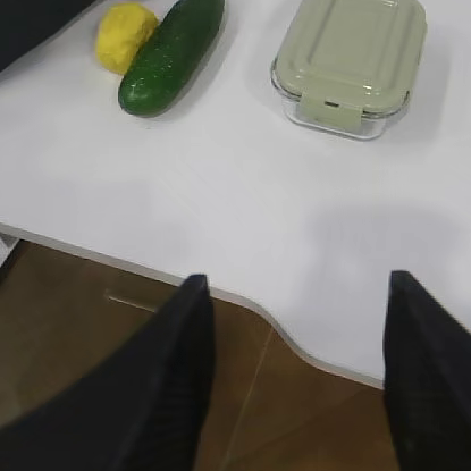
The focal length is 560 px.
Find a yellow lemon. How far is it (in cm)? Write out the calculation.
Position in the image: (129, 24)
Endpoints: (101, 64), (141, 4)
Span in pixels = sqrt((141 - 101)^2 + (64 - 4)^2) = 72 px
Actual span: about 6.2 cm
Depth = focal length * actual span / span in pixels = 560 * 6.2 / 72 = 48.2 cm
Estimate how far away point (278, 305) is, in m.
0.382
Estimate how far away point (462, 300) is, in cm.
39.5
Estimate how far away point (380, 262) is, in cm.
40.6
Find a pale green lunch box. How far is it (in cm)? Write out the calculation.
Position in the image: (348, 58)
Endpoints: (283, 42), (414, 75)
Span in pixels = sqrt((414 - 283)^2 + (75 - 42)^2) = 135 px
Actual span: about 10.7 cm
Depth = focal length * actual span / span in pixels = 560 * 10.7 / 135 = 44.4 cm
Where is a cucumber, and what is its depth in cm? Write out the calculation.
Position in the image: (165, 64)
Endpoints: (154, 34), (197, 67)
Span in pixels = sqrt((197 - 154)^2 + (67 - 34)^2) = 54 px
Actual span: about 4.3 cm
Depth = focal length * actual span / span in pixels = 560 * 4.3 / 54 = 44.6 cm
